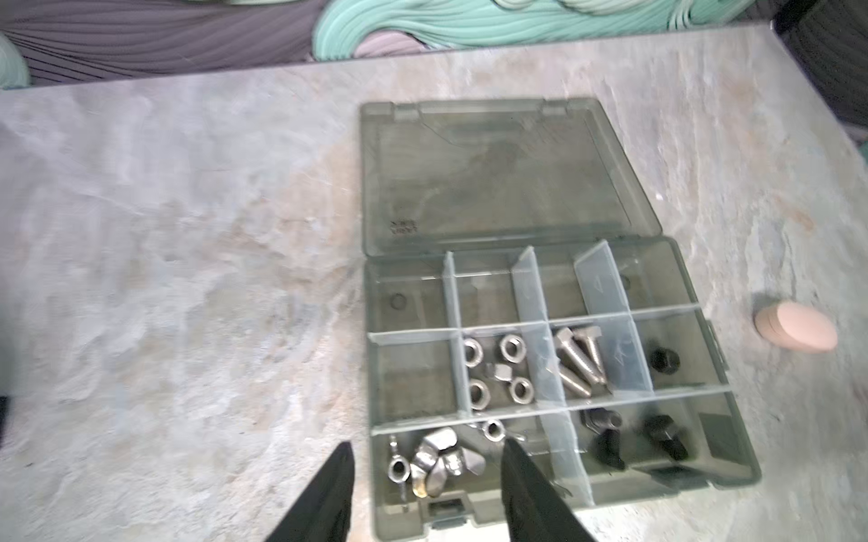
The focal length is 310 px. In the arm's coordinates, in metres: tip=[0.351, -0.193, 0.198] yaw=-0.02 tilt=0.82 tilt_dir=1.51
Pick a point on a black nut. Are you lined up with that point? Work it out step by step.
Black nut: pixel (664, 360)
Where the gripper would land if lowered straight down: (415, 423)
Error right in the picture ≈ 0.235 m
Error up in the picture ≈ 0.047 m
Picture right, in the arm's axes = (cos(yaw), sin(yaw)) = (cos(-0.02), sin(-0.02)) = (1.000, -0.020)
Picture up, in the arm's axes = (-sin(yaw), cos(yaw)) = (0.020, 1.000)
Move = error right * picture right + error up * picture up = 0.235 * (1.000, -0.020) + 0.047 * (0.020, 1.000) = (0.236, 0.042) m
Target = tip + move = (0.351, -0.193) + (0.236, 0.042) = (0.587, -0.151) m
Length of the move = sqrt(0.236^2 + 0.042^2) = 0.240 m
Lined up (within 0.02 m)? 0.240 >= 0.02, so no
